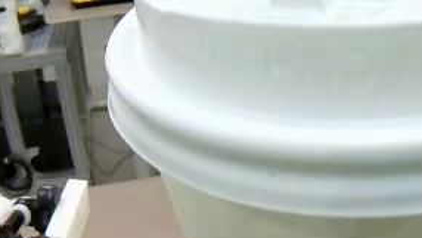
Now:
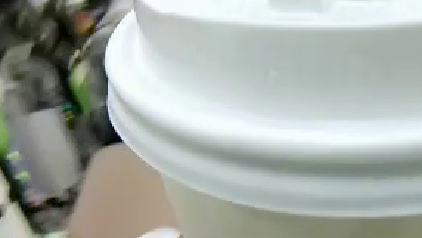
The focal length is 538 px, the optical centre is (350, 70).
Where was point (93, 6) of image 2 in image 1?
out of view
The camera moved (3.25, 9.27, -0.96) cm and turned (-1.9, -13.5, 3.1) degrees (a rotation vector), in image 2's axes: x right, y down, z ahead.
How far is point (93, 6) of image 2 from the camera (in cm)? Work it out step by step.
In image 1: out of view, so can't triangulate
Estimated depth ~ 243.7 cm
